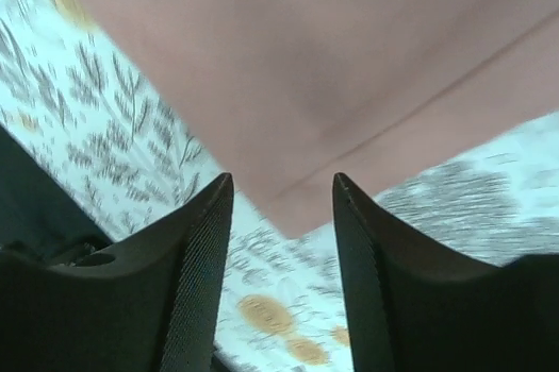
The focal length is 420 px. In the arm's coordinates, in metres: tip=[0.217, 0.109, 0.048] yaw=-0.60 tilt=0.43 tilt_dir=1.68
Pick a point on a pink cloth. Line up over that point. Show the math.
Pink cloth: pixel (360, 22)
Spot straight below the gripper: (315, 115)
Error right in the picture ~ 0.016 m
Error up in the picture ~ 0.044 m
Picture right, in the arm's axes = (cos(yaw), sin(yaw)) = (cos(-0.60), sin(-0.60)) = (0.825, -0.565)
Picture up, in the arm's axes = (-sin(yaw), cos(yaw)) = (0.565, 0.825)
Move = error right * picture right + error up * picture up = 0.016 * (0.825, -0.565) + 0.044 * (0.565, 0.825) = (0.038, 0.027) m
Goal = tip + move = (0.217, 0.109) + (0.038, 0.027) = (0.255, 0.136) m
Distance to move = sqrt(0.038**2 + 0.027**2) = 0.047 m
Lined up to begin with (within 0.02 m)? 0.047 >= 0.02, so no
